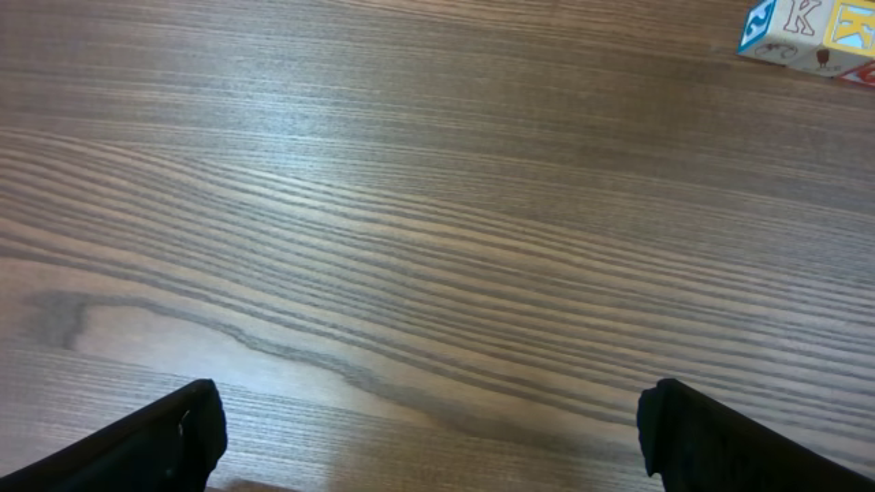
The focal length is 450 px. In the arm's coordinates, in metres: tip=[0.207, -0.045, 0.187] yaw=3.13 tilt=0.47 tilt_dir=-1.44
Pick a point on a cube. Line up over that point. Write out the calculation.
Cube: pixel (785, 26)
Where the gripper would land: (457, 301)
Gap right in the picture ≈ 0.186 m
Gap up in the picture ≈ 0.163 m
Picture right, in the arm's axes = (cos(yaw), sin(yaw)) = (cos(3.13), sin(3.13)) = (-1.000, 0.012)
Picture up, in the arm's axes = (-sin(yaw), cos(yaw)) = (-0.012, -1.000)
Move = gap right · picture right + gap up · picture up = 0.186 · (-1.000, 0.012) + 0.163 · (-0.012, -1.000) = (-0.188, -0.161) m
Target = tip + move = (0.207, -0.045) + (-0.188, -0.161) = (0.019, -0.206) m
Distance to move = √((-0.188)² + (-0.161)²) = 0.248 m
Lined up already (within 0.02 m)? 0.248 ≥ 0.02, so no
